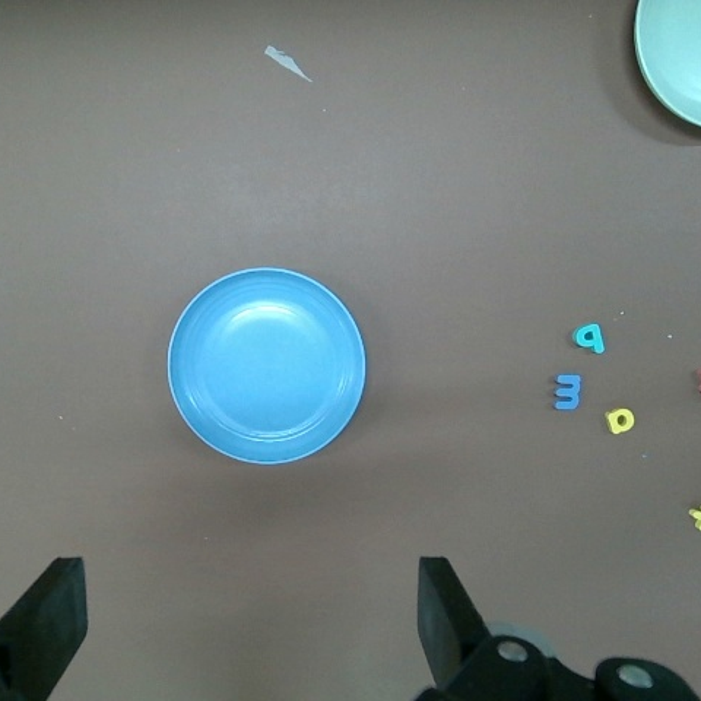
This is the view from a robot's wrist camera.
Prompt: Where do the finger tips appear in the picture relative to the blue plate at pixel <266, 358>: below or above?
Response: Below

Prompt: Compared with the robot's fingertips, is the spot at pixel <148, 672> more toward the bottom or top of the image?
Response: Bottom

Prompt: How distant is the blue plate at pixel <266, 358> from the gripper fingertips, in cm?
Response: Roughly 41.5 cm

